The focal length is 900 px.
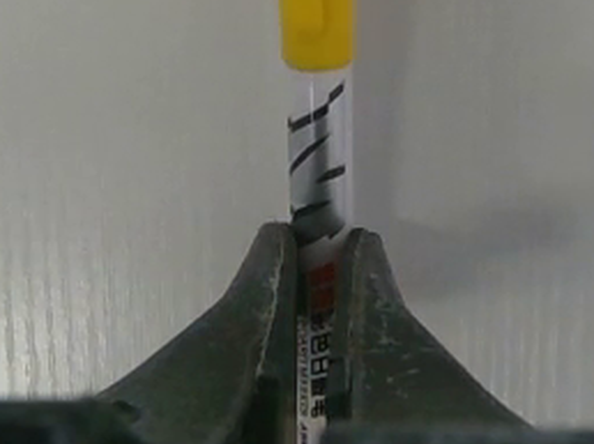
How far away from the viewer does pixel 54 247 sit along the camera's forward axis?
0.163m

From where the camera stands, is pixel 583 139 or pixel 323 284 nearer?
pixel 323 284

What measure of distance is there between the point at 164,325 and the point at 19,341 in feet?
0.085

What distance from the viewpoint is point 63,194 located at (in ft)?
0.526

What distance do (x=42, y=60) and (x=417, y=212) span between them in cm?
7.0

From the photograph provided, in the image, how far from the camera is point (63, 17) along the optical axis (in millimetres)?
151

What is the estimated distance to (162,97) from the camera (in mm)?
156

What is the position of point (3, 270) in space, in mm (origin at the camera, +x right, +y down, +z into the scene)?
(-51, 8, 164)

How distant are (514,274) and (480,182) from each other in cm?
1.9

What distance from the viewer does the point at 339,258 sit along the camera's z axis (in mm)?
126

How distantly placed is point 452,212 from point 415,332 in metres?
0.068

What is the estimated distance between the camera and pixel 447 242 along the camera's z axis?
16.5cm

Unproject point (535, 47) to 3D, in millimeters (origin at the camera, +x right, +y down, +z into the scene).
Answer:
(42, -31, 155)

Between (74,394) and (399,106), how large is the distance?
0.079m

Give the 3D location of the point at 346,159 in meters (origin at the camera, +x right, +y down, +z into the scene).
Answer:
(0.008, -0.010, 0.140)

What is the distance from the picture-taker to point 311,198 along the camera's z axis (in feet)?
0.459

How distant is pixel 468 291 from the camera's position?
0.168 m

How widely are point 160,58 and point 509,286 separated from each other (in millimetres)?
76

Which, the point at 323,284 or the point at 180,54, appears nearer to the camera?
the point at 323,284

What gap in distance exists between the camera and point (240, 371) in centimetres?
8.9
